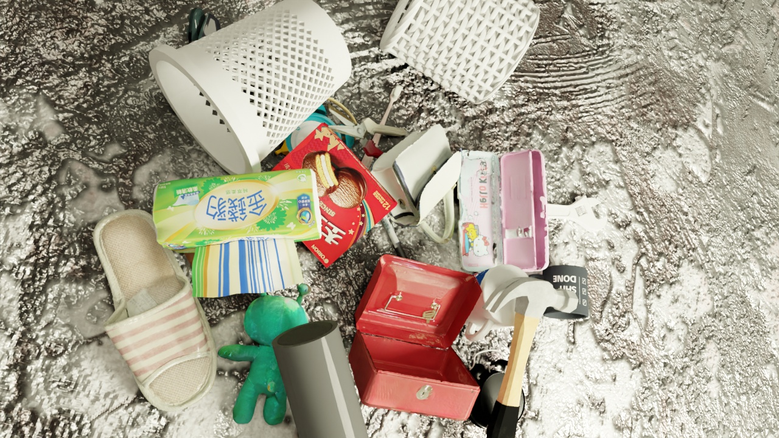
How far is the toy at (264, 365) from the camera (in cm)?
72.7
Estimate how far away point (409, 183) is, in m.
0.821
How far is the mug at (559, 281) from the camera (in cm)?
92.1
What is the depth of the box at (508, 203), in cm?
91.9
